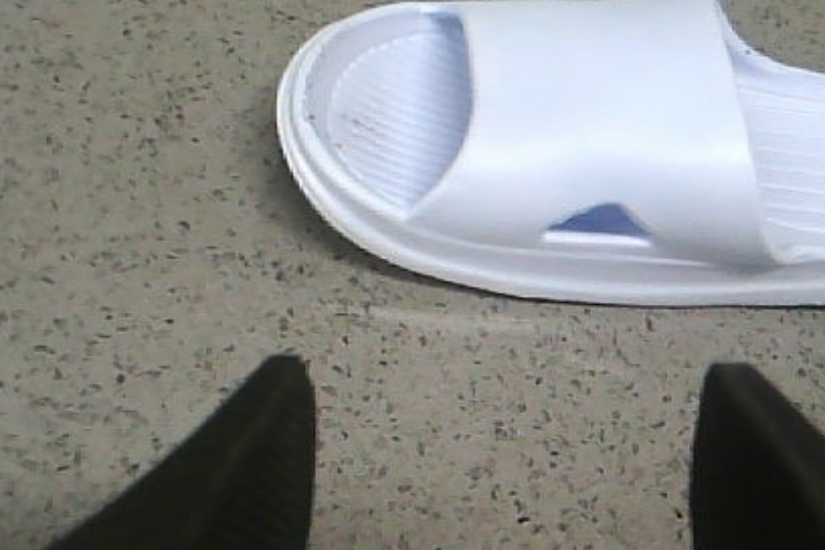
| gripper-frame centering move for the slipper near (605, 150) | 3 centimetres right, 2 centimetres down |
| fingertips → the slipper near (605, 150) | 15 centimetres |
